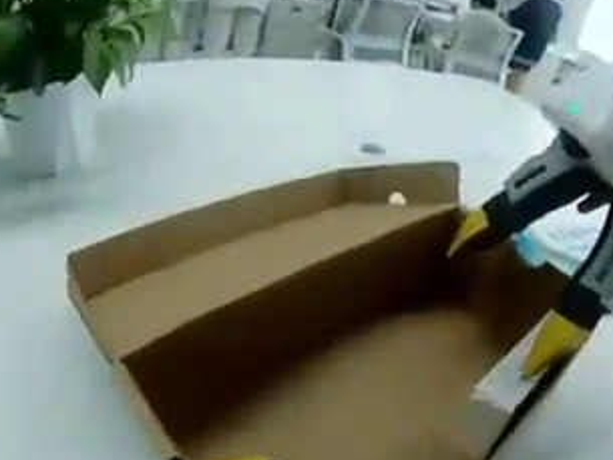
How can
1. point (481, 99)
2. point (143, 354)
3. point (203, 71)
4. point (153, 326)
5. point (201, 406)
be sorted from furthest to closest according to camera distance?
point (481, 99)
point (203, 71)
point (201, 406)
point (153, 326)
point (143, 354)

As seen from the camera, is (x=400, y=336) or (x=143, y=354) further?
(x=400, y=336)

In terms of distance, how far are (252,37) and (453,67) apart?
151.7 cm

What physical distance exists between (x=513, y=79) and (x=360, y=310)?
3765mm

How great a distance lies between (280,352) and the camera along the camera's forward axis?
0.285m

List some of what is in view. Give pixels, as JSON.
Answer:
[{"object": "potted plant", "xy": [47, 37]}]

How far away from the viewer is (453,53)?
2963 mm

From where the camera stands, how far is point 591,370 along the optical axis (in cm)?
30.8

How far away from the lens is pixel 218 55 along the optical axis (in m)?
2.727

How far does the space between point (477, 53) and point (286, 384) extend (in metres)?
3.274

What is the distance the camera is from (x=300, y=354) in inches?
12.01

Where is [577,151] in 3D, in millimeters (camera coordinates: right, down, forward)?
(155, -52, 213)

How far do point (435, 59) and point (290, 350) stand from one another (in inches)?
132.48

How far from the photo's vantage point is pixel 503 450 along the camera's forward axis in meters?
0.247

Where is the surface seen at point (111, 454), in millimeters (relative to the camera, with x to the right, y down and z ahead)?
(-140, 135, 234)

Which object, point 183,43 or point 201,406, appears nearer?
point 201,406

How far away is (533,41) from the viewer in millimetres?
2963

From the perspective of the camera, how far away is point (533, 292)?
0.304 m
